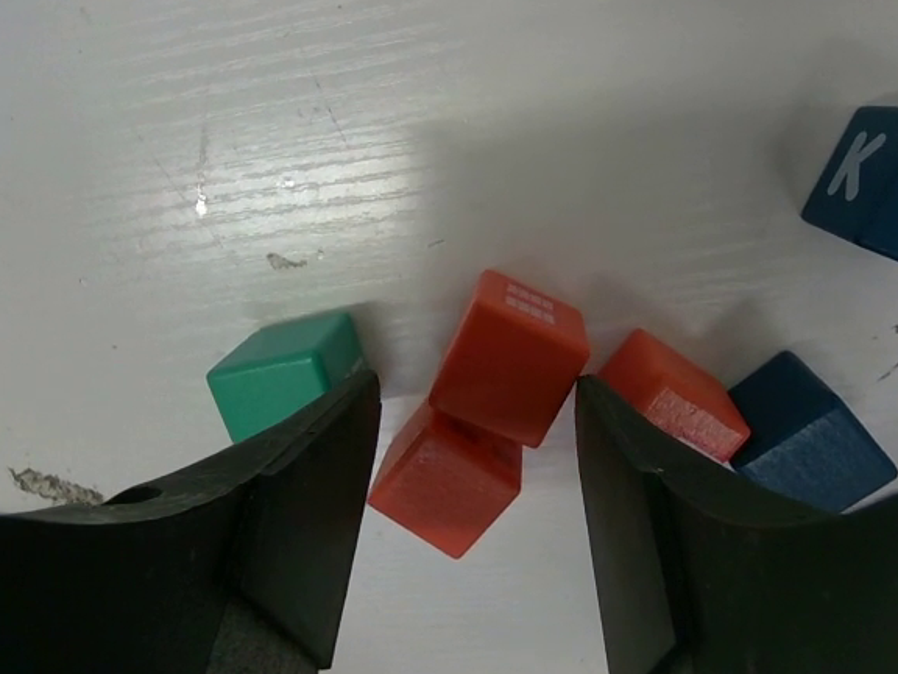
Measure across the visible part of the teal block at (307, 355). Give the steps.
Real size ≈ 3.9 cm
Endpoints: (218, 403), (356, 330)
Size in the image = sqrt((356 - 218)^2 + (403 - 330)^2) = 156 px
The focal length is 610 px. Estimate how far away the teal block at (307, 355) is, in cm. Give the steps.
Distance from the camera = focal length * real size / size in the image = 610 * 3.9 / 156 = 15.2 cm
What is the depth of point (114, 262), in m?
0.170
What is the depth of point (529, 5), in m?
0.144
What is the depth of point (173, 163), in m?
0.160
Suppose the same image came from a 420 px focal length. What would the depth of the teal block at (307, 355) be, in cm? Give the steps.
Distance from the camera = focal length * real size / size in the image = 420 * 3.9 / 156 = 10.5 cm
